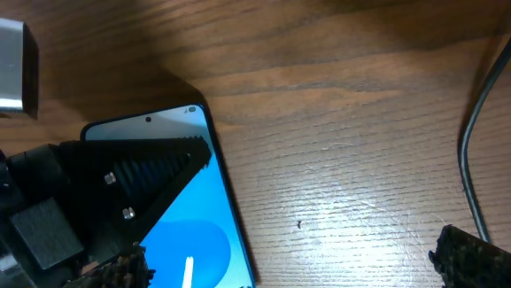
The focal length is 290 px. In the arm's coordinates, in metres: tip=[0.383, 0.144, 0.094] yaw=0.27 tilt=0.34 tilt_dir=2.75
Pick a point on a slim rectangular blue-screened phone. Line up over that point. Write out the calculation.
Slim rectangular blue-screened phone: at (215, 251)
Going straight down, the gripper lands at: (323, 179)
Offset right in the picture ≈ -0.066 m
Offset up in the picture ≈ -0.046 m
Picture right, in the arm's axes = (cos(yaw), sin(yaw)) = (cos(0.27), sin(0.27)) = (0.964, 0.267)
Picture up, in the arm's axes = (-sin(yaw), cos(yaw)) = (-0.267, 0.964)
Move = offset right × picture right + offset up × picture up = -0.066 × (0.964, 0.267) + (-0.046) × (-0.267, 0.964) = (-0.051, -0.062) m
New position = tip + move = (0.383, 0.144) + (-0.051, -0.062) = (0.332, 0.082) m
Length of the move = √((-0.051)² + (-0.062)²) = 0.080 m
Lined up already (within 0.02 m)? 0.080 ≥ 0.02, so no
